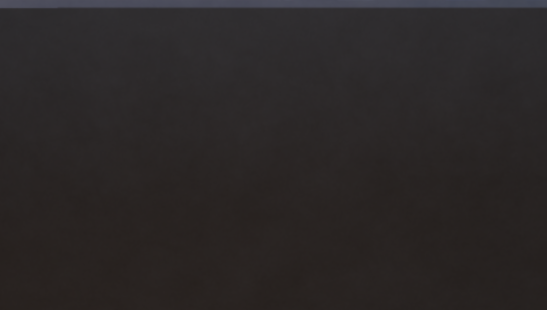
true distance the spot at pixel [316, 255] to the spot at pixel [519, 111]	26.9 centimeters
true distance the spot at pixel [530, 137] to the spot at pixel [192, 70]	33.2 centimeters
true distance the spot at pixel [18, 35] to the spot at pixel [123, 305]	34.2 centimeters
camera-to-spot at pixel [123, 305] distance	70.9 centimeters
depth at the spot at pixel [192, 70]	52.4 centimeters
depth excess of the spot at pixel [316, 255] over the spot at pixel [18, 35]	14.8 centimeters
